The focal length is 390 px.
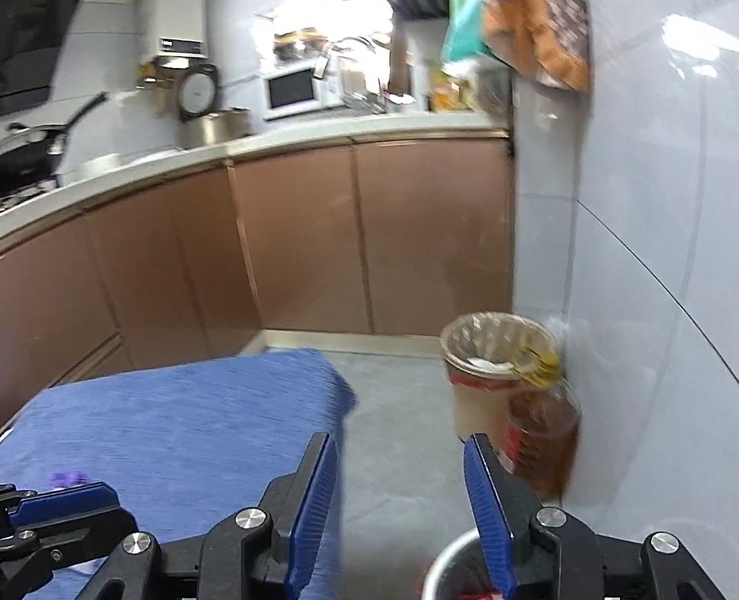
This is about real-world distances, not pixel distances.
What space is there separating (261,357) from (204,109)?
159.5 cm

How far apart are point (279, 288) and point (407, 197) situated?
56.9cm

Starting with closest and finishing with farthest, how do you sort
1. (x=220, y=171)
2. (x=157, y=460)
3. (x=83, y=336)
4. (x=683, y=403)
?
(x=683, y=403) → (x=157, y=460) → (x=83, y=336) → (x=220, y=171)

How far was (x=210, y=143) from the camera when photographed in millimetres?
1292

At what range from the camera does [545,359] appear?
672 mm

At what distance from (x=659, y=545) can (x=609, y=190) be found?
2.104ft

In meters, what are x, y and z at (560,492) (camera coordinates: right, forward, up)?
(0.433, 0.738, -0.434)

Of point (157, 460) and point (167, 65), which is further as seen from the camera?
point (167, 65)

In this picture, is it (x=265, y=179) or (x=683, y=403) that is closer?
(x=683, y=403)

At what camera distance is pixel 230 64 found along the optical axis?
1601 millimetres

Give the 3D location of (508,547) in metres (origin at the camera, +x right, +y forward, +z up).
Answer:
(0.027, 0.064, -0.049)

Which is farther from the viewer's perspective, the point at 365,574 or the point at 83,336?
the point at 83,336

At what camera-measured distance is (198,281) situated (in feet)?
3.737

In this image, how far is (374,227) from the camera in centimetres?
119.0

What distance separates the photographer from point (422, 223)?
3.745ft

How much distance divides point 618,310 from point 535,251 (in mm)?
426

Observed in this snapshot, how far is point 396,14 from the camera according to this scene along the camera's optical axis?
126.3 centimetres

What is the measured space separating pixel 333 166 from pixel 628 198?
871 millimetres

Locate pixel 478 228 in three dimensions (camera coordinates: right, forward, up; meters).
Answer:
(0.312, 1.101, 0.214)

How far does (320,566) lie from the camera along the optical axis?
0.852 feet

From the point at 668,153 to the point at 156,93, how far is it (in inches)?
74.62

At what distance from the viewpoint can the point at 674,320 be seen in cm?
31.4

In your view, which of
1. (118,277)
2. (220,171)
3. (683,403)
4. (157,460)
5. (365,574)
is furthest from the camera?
(220,171)
